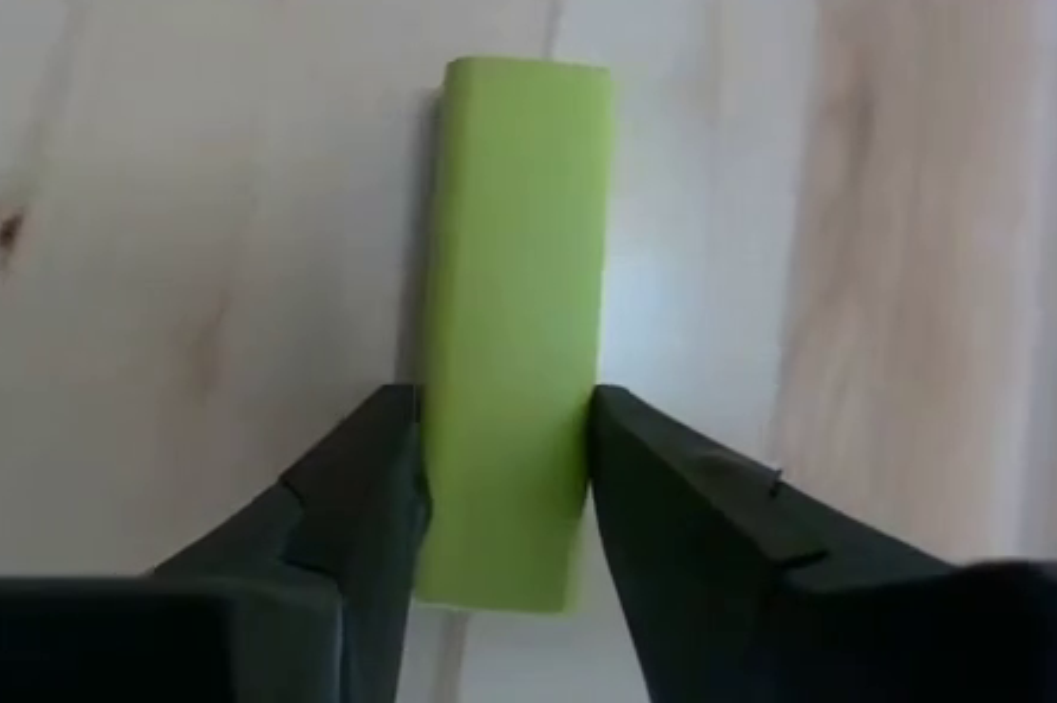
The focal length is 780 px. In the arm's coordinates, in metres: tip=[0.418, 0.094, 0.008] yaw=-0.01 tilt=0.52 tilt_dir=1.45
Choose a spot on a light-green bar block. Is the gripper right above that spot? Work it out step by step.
Light-green bar block: at (516, 281)
Where the gripper would land: (508, 416)
Gap right in the image ≈ 0.000 m
Gap up in the image ≈ 0.018 m
Image right, in the arm's axes = (cos(yaw), sin(yaw)) = (cos(-0.01), sin(-0.01)) = (1.000, -0.010)
Image up, in the arm's axes = (-sin(yaw), cos(yaw)) = (0.010, 1.000)
Move = gap right × image right + gap up × image up = 0.000 × (1.000, -0.010) + 0.018 × (0.010, 1.000) = (0.000, 0.018) m
Target = tip + move = (0.418, 0.094) + (0.000, 0.018) = (0.418, 0.112) m
Length of the move = √(0.000² + 0.018²) = 0.018 m
Lined up (within 0.02 m)? 0.018 < 0.02, so yes
